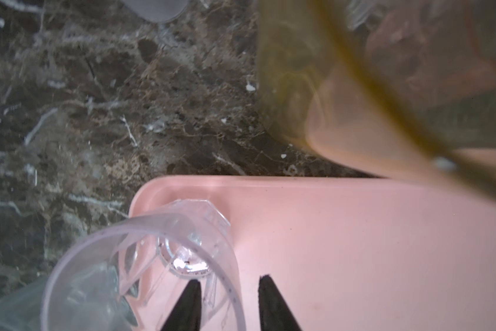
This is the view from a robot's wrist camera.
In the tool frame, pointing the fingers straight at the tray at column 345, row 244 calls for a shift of 95 millimetres to the right and 32 millimetres down.
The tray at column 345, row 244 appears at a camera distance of 161 millimetres.
